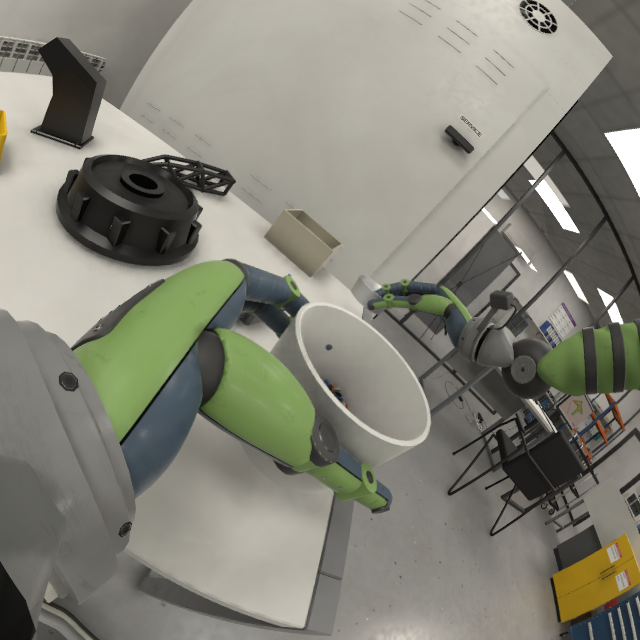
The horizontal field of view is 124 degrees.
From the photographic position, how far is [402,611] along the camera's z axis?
79.4 cm

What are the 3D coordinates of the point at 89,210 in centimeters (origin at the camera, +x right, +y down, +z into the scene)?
(-22.7, -10.8, 21.6)

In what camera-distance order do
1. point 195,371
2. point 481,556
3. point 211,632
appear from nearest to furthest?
point 195,371, point 211,632, point 481,556

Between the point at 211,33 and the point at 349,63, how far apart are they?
0.42 meters

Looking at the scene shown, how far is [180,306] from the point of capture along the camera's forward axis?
0.251 ft

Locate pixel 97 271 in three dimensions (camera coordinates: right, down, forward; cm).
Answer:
(-20.7, -4.5, 21.9)

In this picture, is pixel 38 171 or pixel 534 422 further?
pixel 534 422

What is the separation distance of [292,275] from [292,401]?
1.406ft

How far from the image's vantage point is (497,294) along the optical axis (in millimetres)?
295

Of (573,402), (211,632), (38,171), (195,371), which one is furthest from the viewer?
(573,402)

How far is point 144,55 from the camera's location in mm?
1093

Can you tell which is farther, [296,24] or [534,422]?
[534,422]

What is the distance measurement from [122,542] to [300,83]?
82.0 centimetres

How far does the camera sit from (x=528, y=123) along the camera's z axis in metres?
0.50

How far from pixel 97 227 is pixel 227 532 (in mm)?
287

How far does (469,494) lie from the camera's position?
1.82 m

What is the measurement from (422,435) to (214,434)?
0.487 feet

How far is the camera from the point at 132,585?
1.423 feet

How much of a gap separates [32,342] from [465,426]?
131.22 inches

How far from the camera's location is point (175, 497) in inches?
5.77

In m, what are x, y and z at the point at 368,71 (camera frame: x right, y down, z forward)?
(0.116, -0.595, 0.528)

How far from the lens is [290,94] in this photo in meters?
0.58

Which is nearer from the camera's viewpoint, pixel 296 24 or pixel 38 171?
pixel 38 171
